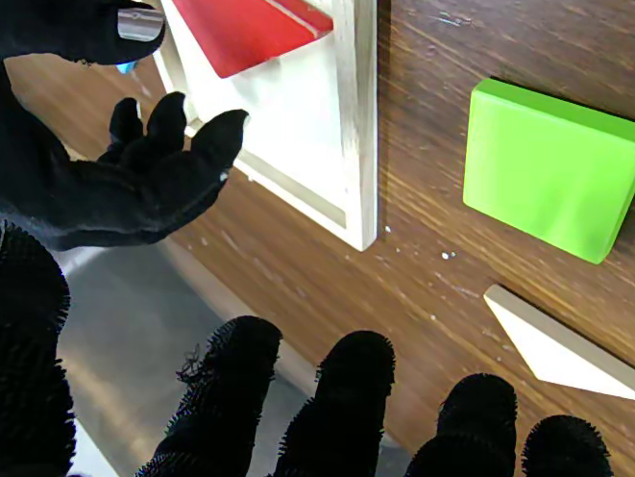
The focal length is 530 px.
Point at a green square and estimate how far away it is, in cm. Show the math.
Location: (558, 156)
Opposite edges: (468, 131), (632, 199)
Size in pixels = √((632 - 468)² + (199 - 131)²) = 178 px
Real size ≈ 5.0 cm
Distance = focal length · real size / size in pixels = 530 · 5.0 / 178 = 14.9 cm
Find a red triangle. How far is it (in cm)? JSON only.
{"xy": [251, 21], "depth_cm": 21.8}
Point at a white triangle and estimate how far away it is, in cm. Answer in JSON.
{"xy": [567, 361], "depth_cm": 21.0}
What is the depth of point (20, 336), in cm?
7.3
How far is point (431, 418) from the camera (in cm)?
38.1
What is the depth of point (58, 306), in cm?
8.3
